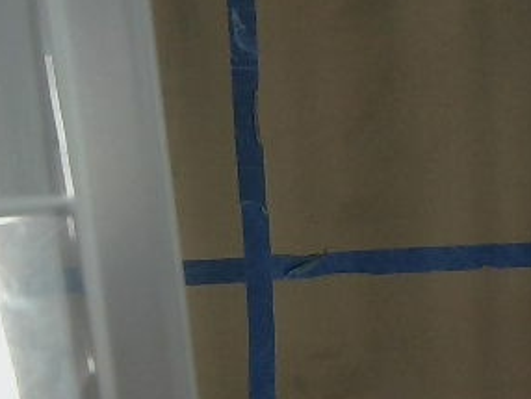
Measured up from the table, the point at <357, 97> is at 0.0 cm.
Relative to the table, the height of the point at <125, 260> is 14.3 cm.
